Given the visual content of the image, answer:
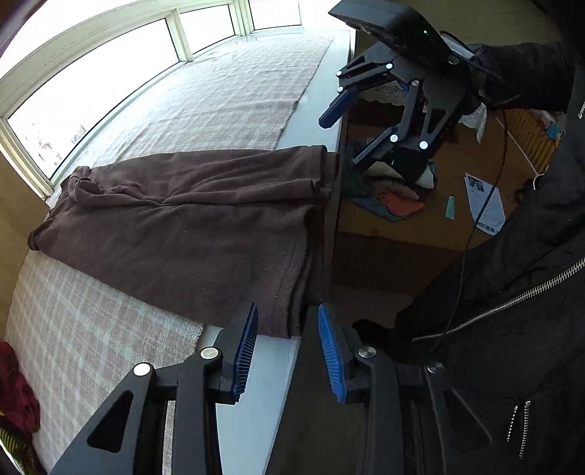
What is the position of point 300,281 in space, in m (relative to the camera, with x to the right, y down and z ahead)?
(0.006, 0.033, 0.172)

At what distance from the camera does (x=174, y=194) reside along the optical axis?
0.814 ft

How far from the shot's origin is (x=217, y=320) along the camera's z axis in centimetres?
17.0

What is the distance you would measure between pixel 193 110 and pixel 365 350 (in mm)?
504

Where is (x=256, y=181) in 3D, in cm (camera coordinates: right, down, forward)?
(-3.8, -6.0, 24.0)

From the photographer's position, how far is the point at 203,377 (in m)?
0.06

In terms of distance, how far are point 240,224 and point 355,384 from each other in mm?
174

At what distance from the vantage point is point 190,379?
6.0 cm

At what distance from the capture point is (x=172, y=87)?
0.55 metres

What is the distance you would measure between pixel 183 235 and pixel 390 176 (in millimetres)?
724

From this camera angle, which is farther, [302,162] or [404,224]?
[404,224]

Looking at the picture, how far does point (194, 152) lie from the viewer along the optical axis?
0.971 ft

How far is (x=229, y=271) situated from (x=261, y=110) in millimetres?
292

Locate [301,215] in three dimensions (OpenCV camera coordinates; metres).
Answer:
(0.008, -0.019, 0.199)

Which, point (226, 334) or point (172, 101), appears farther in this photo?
point (172, 101)

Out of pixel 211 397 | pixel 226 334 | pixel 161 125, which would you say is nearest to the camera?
pixel 211 397

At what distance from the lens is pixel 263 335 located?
16.5 cm

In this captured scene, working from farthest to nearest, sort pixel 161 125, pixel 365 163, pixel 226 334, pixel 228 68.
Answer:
1. pixel 228 68
2. pixel 161 125
3. pixel 365 163
4. pixel 226 334

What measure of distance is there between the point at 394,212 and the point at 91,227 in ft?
2.60

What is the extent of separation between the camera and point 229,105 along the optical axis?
0.38 metres

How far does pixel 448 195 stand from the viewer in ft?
2.44

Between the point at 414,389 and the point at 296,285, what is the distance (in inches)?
4.69

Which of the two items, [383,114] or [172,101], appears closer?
[172,101]
